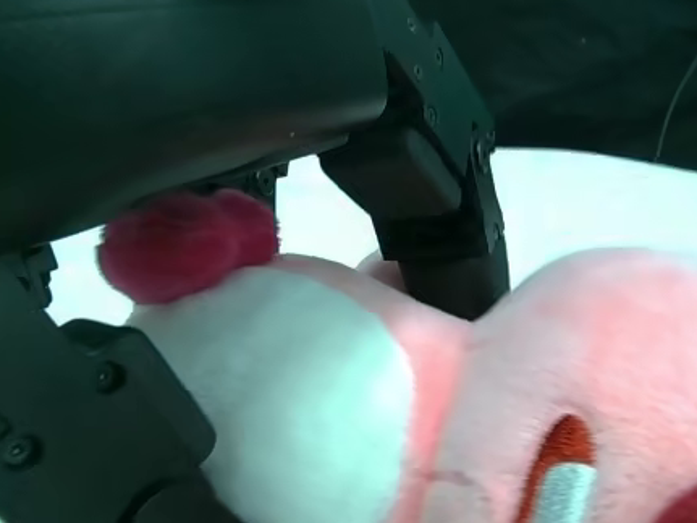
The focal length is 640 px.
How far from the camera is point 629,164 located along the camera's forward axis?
1.507 ft

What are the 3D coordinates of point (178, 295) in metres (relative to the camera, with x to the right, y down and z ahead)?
(-0.027, 0.005, 0.104)

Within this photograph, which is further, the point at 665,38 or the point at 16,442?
the point at 665,38

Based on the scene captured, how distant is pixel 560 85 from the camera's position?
0.704 metres

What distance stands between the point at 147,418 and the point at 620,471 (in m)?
0.061

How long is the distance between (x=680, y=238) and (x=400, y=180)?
1.074 feet

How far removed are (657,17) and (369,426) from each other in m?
0.706

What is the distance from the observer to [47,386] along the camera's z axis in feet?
0.249

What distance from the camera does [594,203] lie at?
0.410 m

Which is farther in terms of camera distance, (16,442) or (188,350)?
(188,350)

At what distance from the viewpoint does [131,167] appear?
6.6 cm

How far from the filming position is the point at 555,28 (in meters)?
0.675

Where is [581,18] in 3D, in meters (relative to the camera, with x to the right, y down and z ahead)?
(0.246, -0.256, 0.666)

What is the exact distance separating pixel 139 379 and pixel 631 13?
714mm

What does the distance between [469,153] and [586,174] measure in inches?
13.33

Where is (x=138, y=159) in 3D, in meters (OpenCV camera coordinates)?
(-0.021, -0.010, 0.066)

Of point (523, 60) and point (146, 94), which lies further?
point (523, 60)

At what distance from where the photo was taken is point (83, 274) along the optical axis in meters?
0.309

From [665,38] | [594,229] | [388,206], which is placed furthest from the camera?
[665,38]

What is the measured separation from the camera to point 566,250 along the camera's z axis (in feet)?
1.188

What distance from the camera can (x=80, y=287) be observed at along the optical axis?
0.302 m

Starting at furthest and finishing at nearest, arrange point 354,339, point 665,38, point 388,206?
point 665,38, point 388,206, point 354,339
